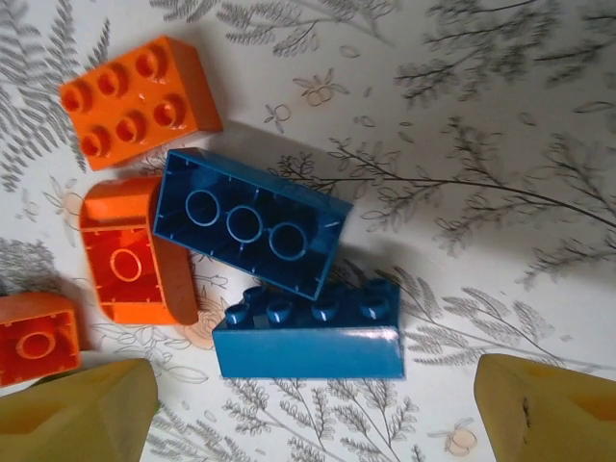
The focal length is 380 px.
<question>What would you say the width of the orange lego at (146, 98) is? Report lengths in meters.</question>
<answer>0.031 meters</answer>
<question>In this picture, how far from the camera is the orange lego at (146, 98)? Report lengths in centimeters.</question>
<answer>12.5 centimeters</answer>
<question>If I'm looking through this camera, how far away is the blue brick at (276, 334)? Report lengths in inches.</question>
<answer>4.8 inches</answer>
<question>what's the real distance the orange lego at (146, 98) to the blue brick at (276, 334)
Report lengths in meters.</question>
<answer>0.090 meters</answer>
